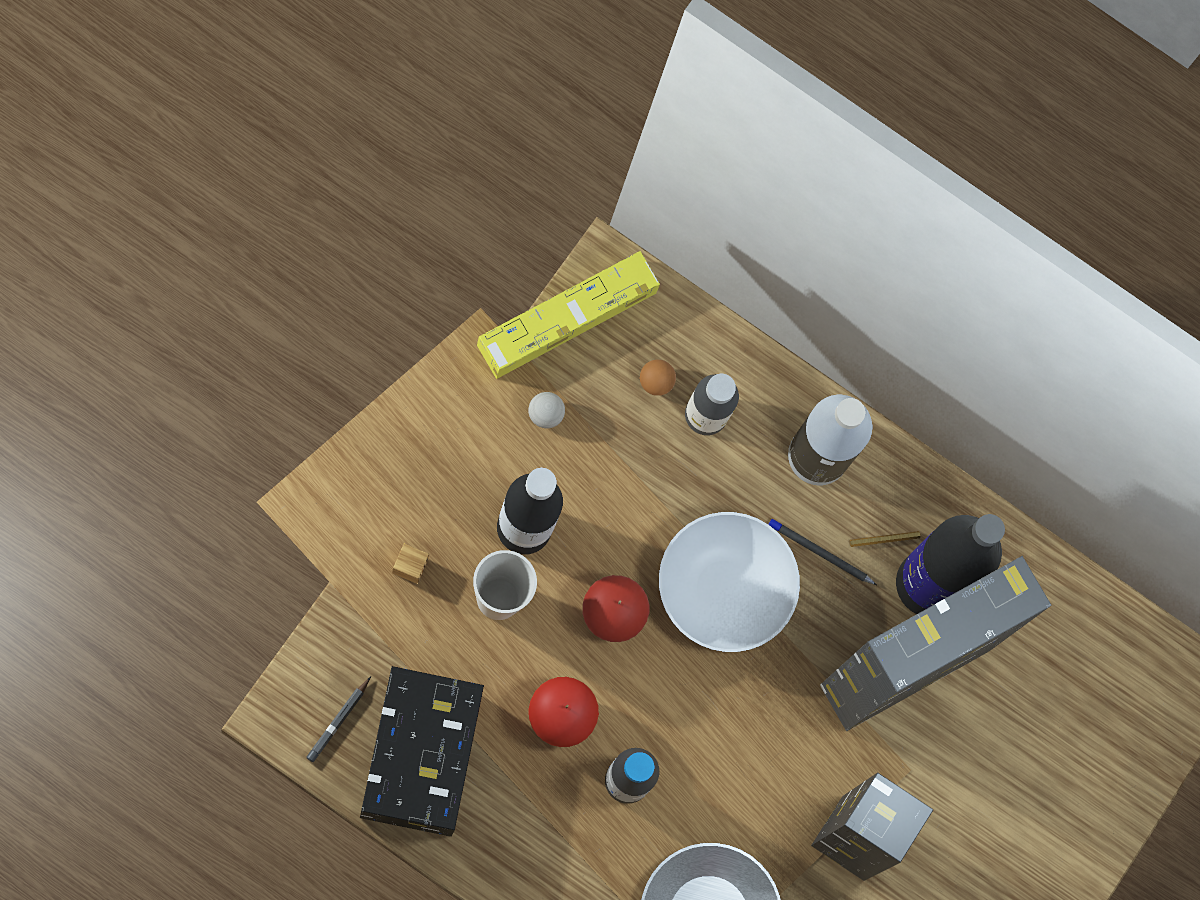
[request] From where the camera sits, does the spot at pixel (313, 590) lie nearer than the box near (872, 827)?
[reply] no
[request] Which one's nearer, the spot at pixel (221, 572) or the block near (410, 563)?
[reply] the block near (410, 563)
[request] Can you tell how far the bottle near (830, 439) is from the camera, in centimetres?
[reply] about 332 cm
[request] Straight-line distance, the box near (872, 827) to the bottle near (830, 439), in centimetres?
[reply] about 42 cm
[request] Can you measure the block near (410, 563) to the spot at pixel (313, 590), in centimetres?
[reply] about 94 cm
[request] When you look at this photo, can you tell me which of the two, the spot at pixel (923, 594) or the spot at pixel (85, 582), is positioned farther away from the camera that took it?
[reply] the spot at pixel (85, 582)
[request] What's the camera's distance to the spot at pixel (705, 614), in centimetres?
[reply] about 342 cm
